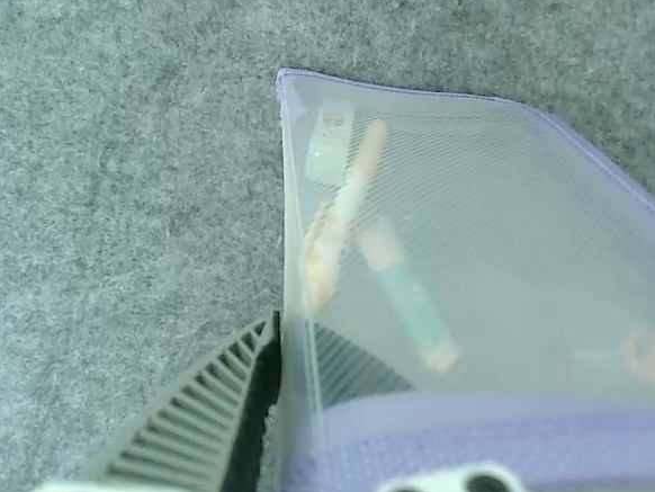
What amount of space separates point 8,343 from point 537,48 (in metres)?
0.30

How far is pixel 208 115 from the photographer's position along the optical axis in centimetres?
24.1

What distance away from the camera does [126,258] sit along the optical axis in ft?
0.80

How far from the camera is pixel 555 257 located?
193 millimetres

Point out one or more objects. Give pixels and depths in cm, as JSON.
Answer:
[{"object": "pale green stick", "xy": [407, 297], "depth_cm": 17.8}, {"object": "translucent purple pouch", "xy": [458, 248], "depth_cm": 18.8}, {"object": "cream pen", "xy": [340, 217], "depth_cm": 18.3}]

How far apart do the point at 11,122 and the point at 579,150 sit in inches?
9.90

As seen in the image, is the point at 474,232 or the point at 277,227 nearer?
the point at 474,232

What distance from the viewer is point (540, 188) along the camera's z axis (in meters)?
0.20

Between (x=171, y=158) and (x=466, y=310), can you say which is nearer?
(x=466, y=310)

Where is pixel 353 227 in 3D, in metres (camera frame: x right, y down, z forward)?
(0.009, -0.006, 0.182)

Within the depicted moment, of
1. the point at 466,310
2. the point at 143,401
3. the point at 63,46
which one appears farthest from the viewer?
the point at 143,401

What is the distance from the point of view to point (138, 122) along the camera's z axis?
0.776 feet

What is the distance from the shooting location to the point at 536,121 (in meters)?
0.22

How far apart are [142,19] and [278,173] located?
0.09 meters

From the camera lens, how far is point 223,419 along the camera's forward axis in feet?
0.25

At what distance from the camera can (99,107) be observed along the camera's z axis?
233 millimetres

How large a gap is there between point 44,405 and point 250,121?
170mm

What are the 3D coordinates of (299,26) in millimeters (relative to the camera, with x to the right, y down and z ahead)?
(-13, -104, 242)
